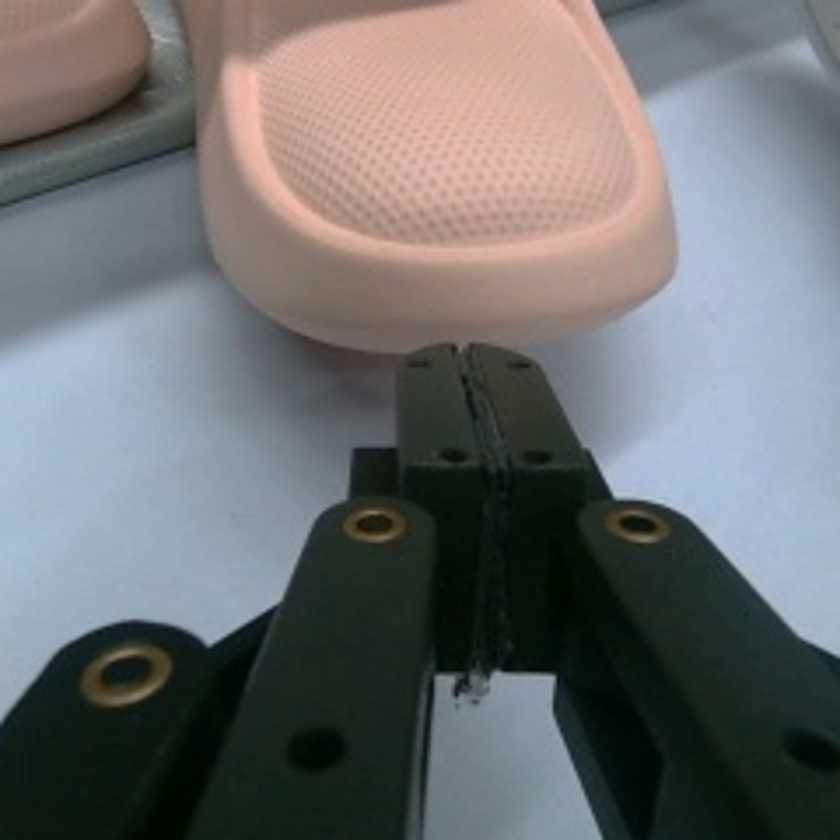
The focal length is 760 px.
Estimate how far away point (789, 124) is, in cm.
23.7
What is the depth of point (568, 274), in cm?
12.8
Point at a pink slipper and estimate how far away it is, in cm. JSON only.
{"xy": [442, 159], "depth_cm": 12.8}
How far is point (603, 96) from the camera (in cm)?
14.6
